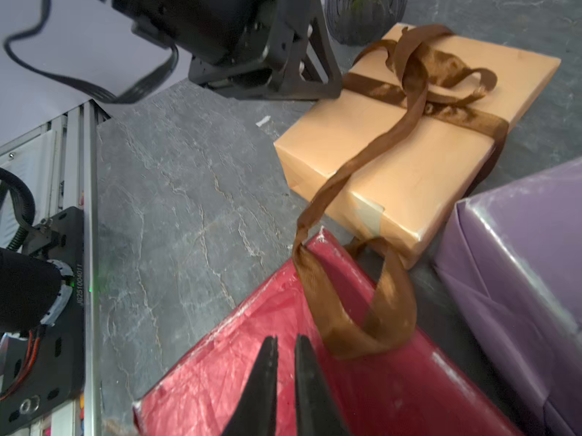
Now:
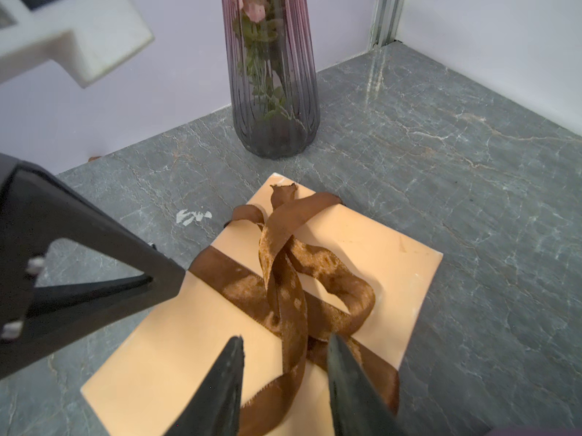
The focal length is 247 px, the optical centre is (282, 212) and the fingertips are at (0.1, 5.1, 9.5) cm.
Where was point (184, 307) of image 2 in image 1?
[338, 106]
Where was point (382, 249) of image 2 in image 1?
[499, 59]
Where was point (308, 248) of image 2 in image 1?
[438, 55]
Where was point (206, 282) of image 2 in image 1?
[353, 90]
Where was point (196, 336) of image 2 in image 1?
[350, 120]
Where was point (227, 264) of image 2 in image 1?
[366, 80]
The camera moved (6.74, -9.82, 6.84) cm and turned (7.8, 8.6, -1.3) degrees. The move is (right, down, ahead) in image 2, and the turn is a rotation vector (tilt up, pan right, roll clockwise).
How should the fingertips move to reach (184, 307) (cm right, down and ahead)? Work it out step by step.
Match in image 1: (338, 106)
Lens distortion: small, but non-square pixels can throw off triangulation
Depth by eye ≈ 14.1 cm
Right of the camera ≈ -5.6 cm
Down from the camera ≈ 5.1 cm
From the fingertips = (right, down, depth) - fingertips = (-5.6, 5.1, 14.1) - (0.1, 5.1, 9.5) = (-5.7, 0.0, 4.6) cm
Would the fingertips close on that exact spot? no
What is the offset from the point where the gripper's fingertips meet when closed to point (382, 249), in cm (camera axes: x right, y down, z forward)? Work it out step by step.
Match in image 1: (499, 59)
Lens distortion: small, but non-square pixels can throw off triangulation
Depth by eye ≈ 15.2 cm
Right of the camera = (x - centre x) · depth / focal length = (382 - 282) · 15.2 / 247 = 6.2 cm
Down from the camera = (y - centre y) · depth / focal length = (249 - 212) · 15.2 / 247 = 2.3 cm
From the fingertips = (right, down, depth) - fingertips = (6.2, 2.3, 15.2) - (0.1, 5.1, 9.5) = (6.1, -2.8, 5.7) cm
Would the fingertips close on that exact spot? no
